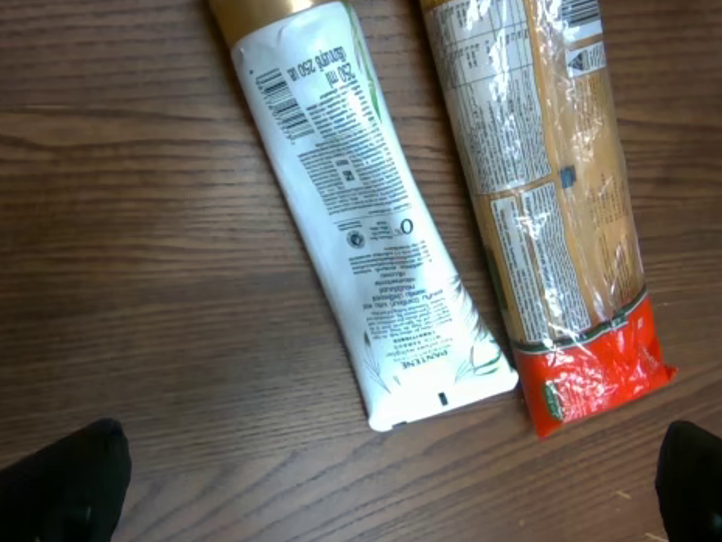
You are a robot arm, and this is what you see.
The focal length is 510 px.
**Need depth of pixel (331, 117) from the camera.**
Around 0.181 metres.

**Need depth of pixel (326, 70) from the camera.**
Around 0.176 metres.

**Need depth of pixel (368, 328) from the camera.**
Around 0.226 metres.

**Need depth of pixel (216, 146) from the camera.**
Around 0.215 metres.

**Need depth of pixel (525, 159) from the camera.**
Around 0.217 metres.

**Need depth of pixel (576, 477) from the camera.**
Around 0.312 metres.

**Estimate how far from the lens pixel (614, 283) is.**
0.248 metres, roughly.

